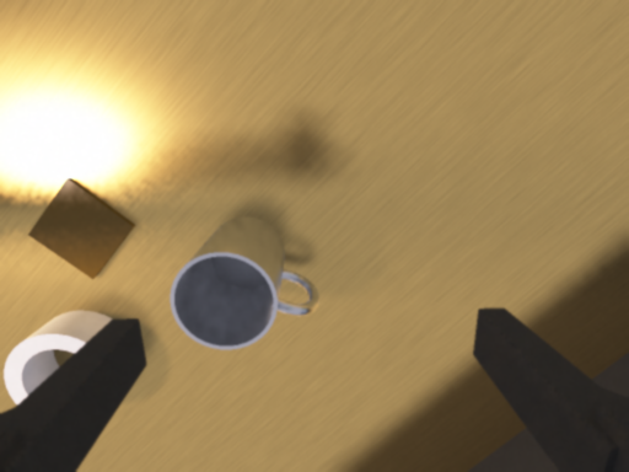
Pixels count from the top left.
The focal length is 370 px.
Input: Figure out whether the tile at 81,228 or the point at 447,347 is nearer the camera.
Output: the tile at 81,228
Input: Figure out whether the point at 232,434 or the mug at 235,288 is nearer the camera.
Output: the mug at 235,288
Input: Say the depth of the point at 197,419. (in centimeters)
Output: 43.8 centimeters
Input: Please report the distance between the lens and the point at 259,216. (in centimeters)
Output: 37.3 centimeters
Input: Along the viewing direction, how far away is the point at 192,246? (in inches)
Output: 14.9 inches
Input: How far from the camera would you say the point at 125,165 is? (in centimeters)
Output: 35.6 centimeters
